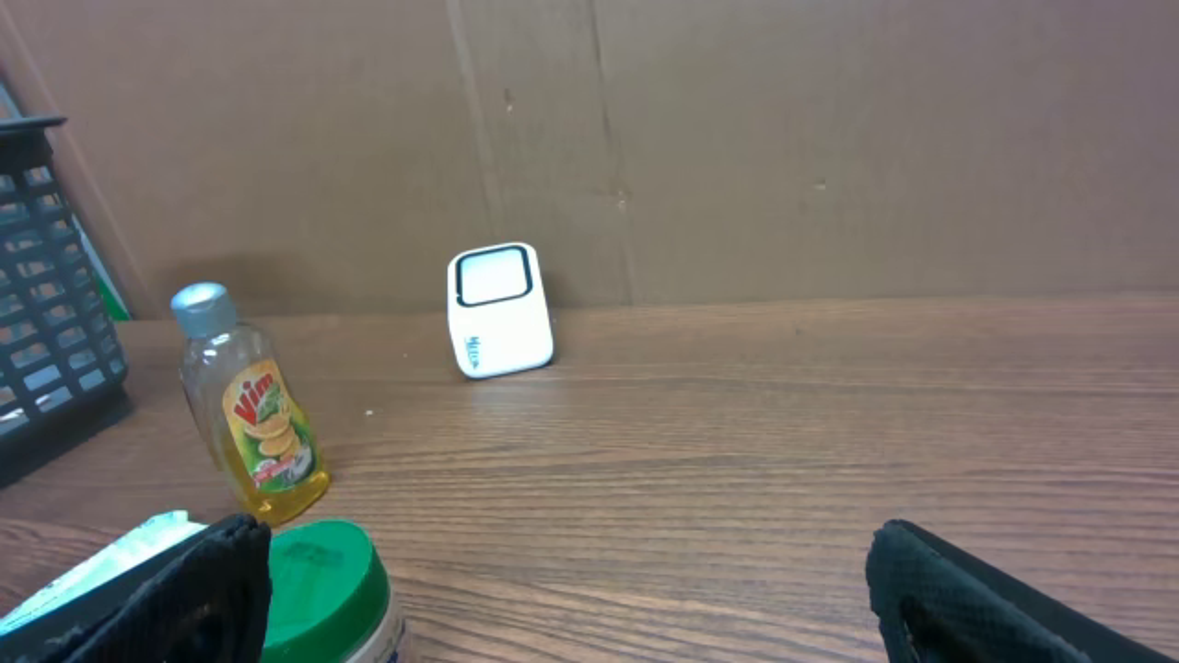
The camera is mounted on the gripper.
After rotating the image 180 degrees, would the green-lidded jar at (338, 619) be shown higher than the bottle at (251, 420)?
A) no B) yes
B
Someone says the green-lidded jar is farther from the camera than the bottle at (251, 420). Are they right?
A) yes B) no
B
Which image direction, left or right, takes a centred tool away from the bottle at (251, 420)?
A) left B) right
B
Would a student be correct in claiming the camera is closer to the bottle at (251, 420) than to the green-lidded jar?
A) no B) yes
A
